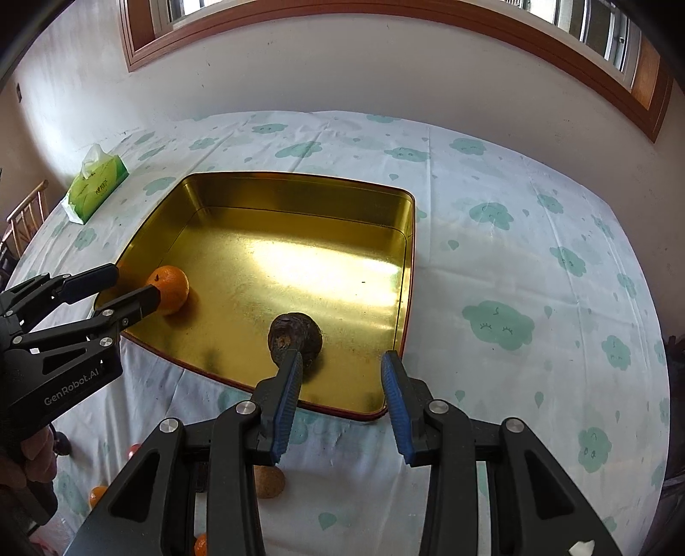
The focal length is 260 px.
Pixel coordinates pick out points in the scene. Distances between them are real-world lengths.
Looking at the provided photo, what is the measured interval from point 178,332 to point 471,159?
0.438 metres

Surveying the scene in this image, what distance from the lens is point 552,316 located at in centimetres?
19.5

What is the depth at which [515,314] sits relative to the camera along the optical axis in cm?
19.6

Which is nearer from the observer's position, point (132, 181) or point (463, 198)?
point (463, 198)

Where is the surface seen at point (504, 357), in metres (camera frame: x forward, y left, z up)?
(0.177, -0.131, -0.053)

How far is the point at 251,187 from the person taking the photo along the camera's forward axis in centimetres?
23.6

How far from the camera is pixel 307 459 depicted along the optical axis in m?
0.143

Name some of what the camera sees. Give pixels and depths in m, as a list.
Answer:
- golden tray (411, 214): 0.192 m
- table (514, 240): 0.246 m

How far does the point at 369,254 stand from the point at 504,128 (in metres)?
0.506

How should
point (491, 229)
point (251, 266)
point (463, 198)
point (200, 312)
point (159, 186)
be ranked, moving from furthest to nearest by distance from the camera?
point (159, 186), point (463, 198), point (491, 229), point (251, 266), point (200, 312)

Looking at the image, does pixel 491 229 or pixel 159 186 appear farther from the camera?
pixel 159 186

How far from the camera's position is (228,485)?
4.5cm

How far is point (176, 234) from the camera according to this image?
0.243 metres

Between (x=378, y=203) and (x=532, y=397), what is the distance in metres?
0.212

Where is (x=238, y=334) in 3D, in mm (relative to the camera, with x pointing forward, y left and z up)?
(190, 79, -34)

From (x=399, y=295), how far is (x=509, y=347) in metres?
0.104

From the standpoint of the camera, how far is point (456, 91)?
39.6 centimetres

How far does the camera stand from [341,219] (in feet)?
0.816
